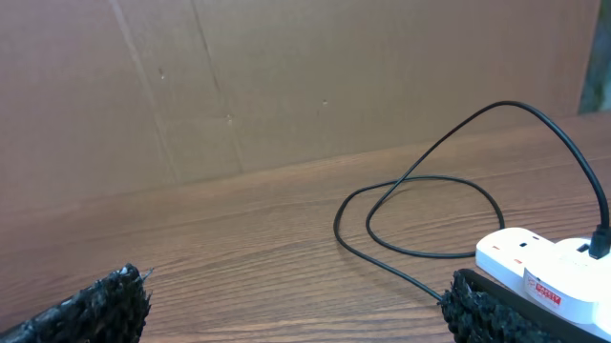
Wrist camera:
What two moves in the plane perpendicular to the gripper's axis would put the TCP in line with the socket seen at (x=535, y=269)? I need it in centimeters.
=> 18.5 right, 10.3 down
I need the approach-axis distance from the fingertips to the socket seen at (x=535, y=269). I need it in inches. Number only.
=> 4.7
